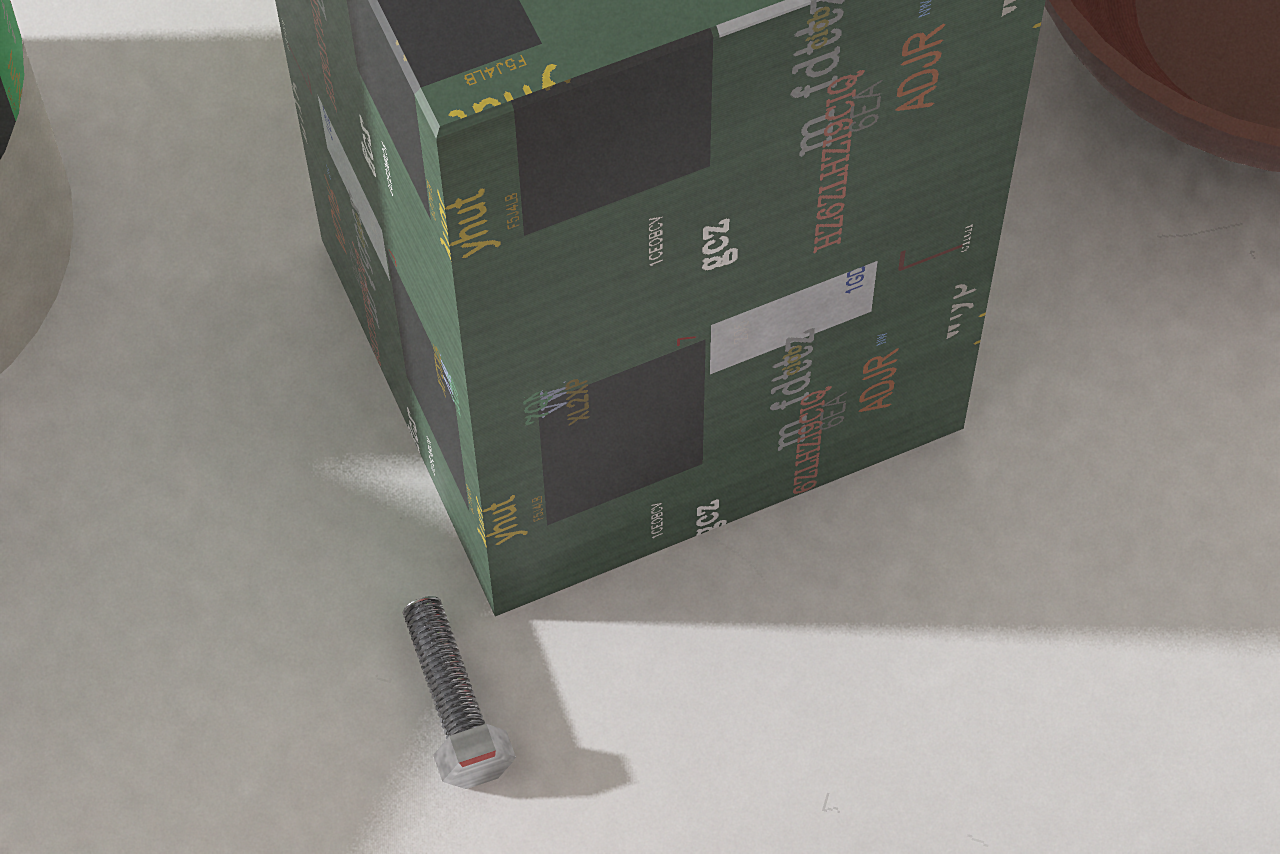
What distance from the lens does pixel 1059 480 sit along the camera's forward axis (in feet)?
1.400

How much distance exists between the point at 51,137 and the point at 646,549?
0.364 feet

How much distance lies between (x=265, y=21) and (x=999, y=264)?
0.126m

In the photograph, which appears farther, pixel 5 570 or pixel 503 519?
pixel 5 570

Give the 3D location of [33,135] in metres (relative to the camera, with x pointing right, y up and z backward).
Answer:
(-0.089, 0.043, -0.421)

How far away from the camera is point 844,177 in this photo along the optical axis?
0.352 metres

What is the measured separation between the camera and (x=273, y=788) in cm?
40.4

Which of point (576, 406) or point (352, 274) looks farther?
point (352, 274)

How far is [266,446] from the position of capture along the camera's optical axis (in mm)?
431

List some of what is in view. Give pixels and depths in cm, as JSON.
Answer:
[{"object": "bolt", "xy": [455, 702], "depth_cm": 40.3}]

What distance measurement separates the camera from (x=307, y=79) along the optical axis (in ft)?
1.285

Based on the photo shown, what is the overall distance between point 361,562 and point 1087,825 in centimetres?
11.1

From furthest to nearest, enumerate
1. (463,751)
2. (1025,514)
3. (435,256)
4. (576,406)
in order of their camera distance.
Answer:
(1025,514), (463,751), (576,406), (435,256)

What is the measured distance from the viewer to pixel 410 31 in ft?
1.032

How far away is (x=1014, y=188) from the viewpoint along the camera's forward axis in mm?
452

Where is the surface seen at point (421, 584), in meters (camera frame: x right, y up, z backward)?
(-0.032, -0.023, -0.419)

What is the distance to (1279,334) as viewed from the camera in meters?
0.438

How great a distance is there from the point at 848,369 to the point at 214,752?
0.343 feet
